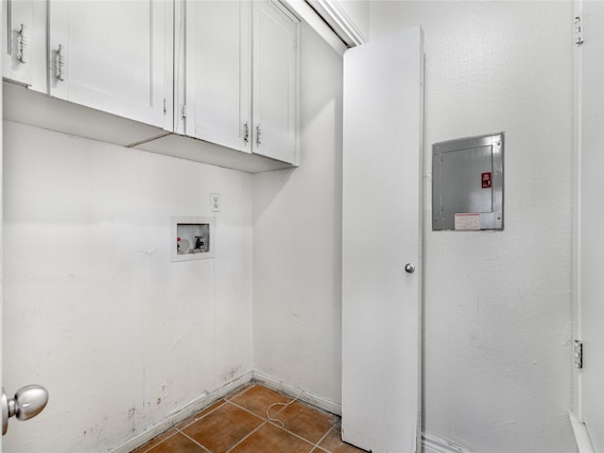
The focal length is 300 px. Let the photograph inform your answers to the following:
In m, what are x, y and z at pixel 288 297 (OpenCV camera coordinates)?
(-0.10, 0.51, 2.19)

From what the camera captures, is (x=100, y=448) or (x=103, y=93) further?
(x=100, y=448)

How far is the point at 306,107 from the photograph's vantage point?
6.89 ft

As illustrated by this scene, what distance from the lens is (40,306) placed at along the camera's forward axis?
1.35m

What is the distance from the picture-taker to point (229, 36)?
64.3 inches

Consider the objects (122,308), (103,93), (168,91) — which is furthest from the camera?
(122,308)

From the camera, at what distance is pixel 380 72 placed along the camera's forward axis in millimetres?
1593

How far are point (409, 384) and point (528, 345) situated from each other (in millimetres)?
562

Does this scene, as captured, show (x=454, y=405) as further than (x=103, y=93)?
Yes

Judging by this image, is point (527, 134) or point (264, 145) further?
point (264, 145)

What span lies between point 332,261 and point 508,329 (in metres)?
0.99

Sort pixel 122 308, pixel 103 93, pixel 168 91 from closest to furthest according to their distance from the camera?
pixel 103 93, pixel 168 91, pixel 122 308

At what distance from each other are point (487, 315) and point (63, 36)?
2.06m

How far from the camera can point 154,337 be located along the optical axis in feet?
5.78

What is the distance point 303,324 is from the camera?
83.8 inches

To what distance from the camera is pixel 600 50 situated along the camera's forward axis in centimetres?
103

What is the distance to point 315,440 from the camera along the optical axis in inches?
67.8

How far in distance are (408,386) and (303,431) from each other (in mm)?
727

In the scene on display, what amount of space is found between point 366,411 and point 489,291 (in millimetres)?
898

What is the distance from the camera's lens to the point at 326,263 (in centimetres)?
202

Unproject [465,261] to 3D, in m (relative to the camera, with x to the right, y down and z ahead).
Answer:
(0.80, 0.17, 1.48)

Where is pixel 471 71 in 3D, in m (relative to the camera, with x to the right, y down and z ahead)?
(0.83, -0.75, 1.47)

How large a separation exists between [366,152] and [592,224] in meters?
0.97
